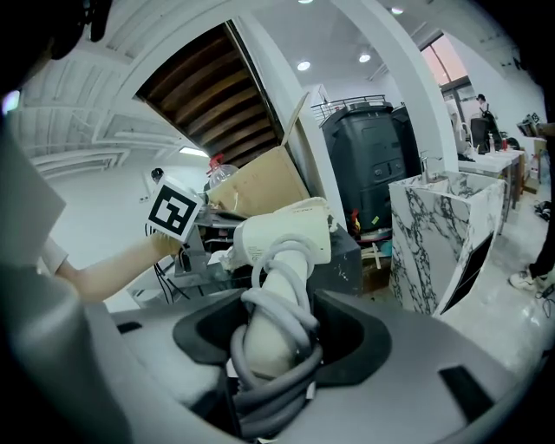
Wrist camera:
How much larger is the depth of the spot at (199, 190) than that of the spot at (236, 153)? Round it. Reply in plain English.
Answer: I'd say 108 cm.
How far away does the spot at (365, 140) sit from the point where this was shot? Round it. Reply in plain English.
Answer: Around 70 cm.
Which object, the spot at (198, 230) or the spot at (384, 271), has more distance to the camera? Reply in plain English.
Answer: The spot at (384, 271) is further.
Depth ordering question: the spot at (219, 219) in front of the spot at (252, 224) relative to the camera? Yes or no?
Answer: no
